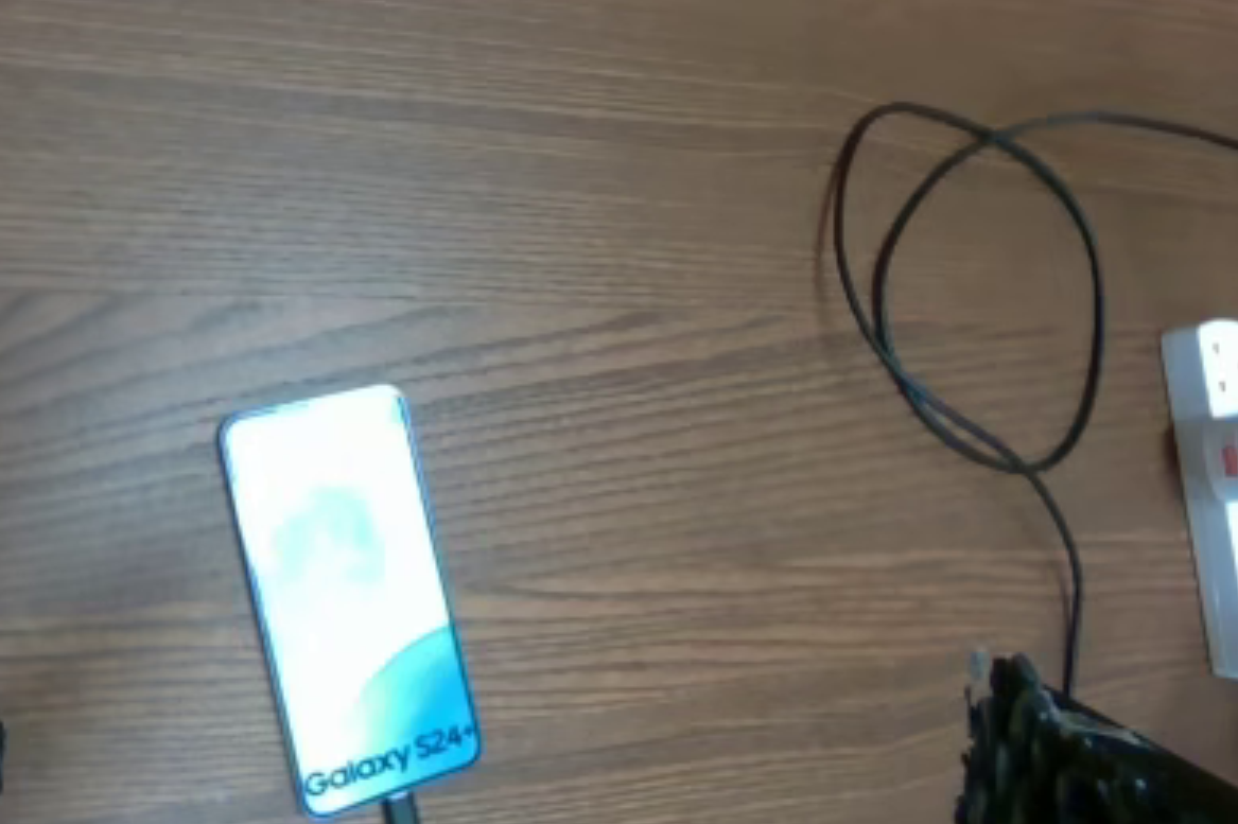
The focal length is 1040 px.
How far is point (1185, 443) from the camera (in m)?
0.608
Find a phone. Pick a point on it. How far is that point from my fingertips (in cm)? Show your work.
Where the fingertips would meet: pixel (479, 727), depth: about 9.5 cm
Phone: pixel (319, 453), depth: about 41.3 cm
Forward = object depth - fingertip depth = 41.3 - 9.5 = 31.8 cm
Right of the fingertips: about -6.7 cm
Down from the fingertips: about 0.3 cm
Straight-line distance = sqrt(forward^2 + right^2 + down^2) = sqrt(31.8^2 + (-6.7)^2 + 0.3^2) = 32.5 cm
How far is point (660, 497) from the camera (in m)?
0.478
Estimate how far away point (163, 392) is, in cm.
40.3
